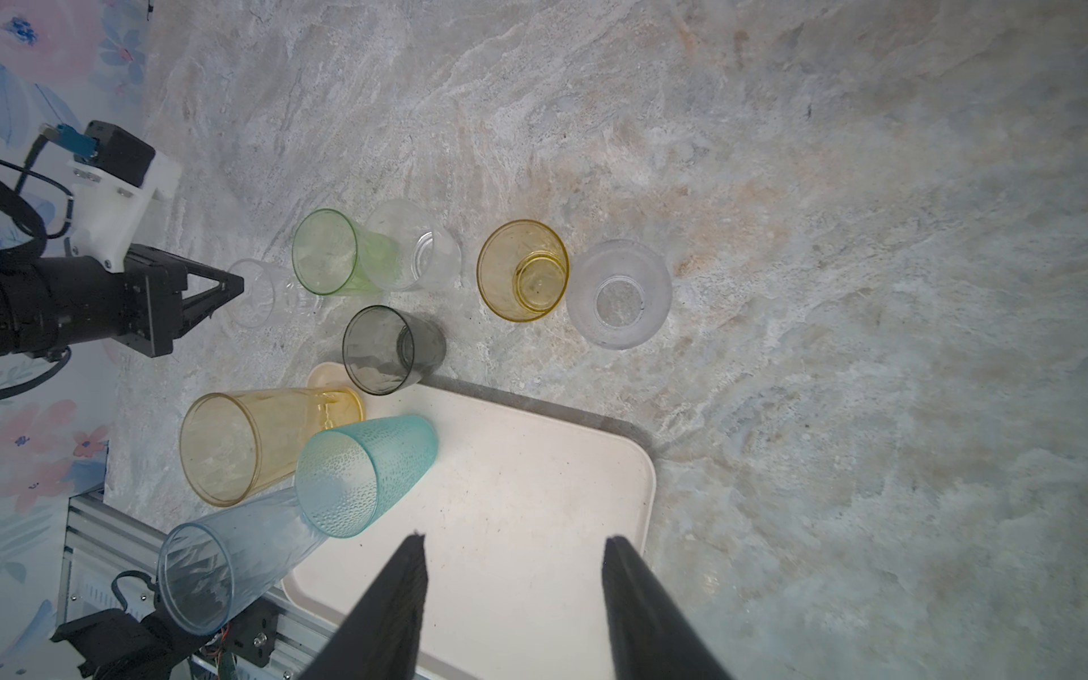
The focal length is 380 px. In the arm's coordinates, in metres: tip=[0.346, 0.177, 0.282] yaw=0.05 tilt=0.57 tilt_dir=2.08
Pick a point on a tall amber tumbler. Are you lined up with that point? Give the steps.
Tall amber tumbler: at (247, 433)
Where the gripper would land: (602, 411)
Error right in the image ≈ -0.261 m
Error up in the image ≈ -0.010 m
Image right, in the arm's axes = (cos(yaw), sin(yaw)) = (cos(0.05), sin(0.05)) = (0.999, 0.050)
Image up, in the arm's axes = (-sin(yaw), cos(yaw)) = (-0.050, 0.999)
Move = error right * image right + error up * image up = -0.261 * (0.999, 0.050) + (-0.010) * (-0.050, 0.999) = (-0.260, -0.023) m
Target = tip + move = (0.346, 0.177) + (-0.260, -0.023) = (0.086, 0.154) m
Distance to move = sqrt((-0.260)^2 + (-0.023)^2) = 0.261 m
Lined up (within 0.02 m)? 0.261 >= 0.02, so no
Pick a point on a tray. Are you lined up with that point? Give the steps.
Tray: at (534, 485)
Where the gripper would land: (602, 411)
Error right in the image ≈ -0.066 m
Error up in the image ≈ -0.071 m
Image right, in the arm's axes = (cos(yaw), sin(yaw)) = (cos(0.05), sin(0.05)) = (0.999, 0.050)
Image up, in the arm's axes = (-sin(yaw), cos(yaw)) = (-0.050, 0.999)
Move = error right * image right + error up * image up = -0.066 * (0.999, 0.050) + (-0.071) * (-0.050, 0.999) = (-0.062, -0.074) m
Target = tip + move = (0.346, 0.177) + (-0.062, -0.074) = (0.284, 0.103) m
Distance to move = sqrt((-0.062)^2 + (-0.074)^2) = 0.097 m
Lined up (within 0.02 m)? 0.097 >= 0.02, so no
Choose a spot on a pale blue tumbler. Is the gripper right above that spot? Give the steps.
Pale blue tumbler: at (364, 461)
Where the gripper would land: (602, 411)
Error right in the image ≈ -0.171 m
Error up in the image ≈ -0.029 m
Image right, in the arm's axes = (cos(yaw), sin(yaw)) = (cos(0.05), sin(0.05)) = (0.999, 0.050)
Image up, in the arm's axes = (-sin(yaw), cos(yaw)) = (-0.050, 0.999)
Move = error right * image right + error up * image up = -0.171 * (0.999, 0.050) + (-0.029) * (-0.050, 0.999) = (-0.169, -0.038) m
Target = tip + move = (0.346, 0.177) + (-0.169, -0.038) = (0.177, 0.139) m
Distance to move = sqrt((-0.169)^2 + (-0.038)^2) = 0.173 m
Lined up (within 0.02 m)? 0.173 >= 0.02, so no
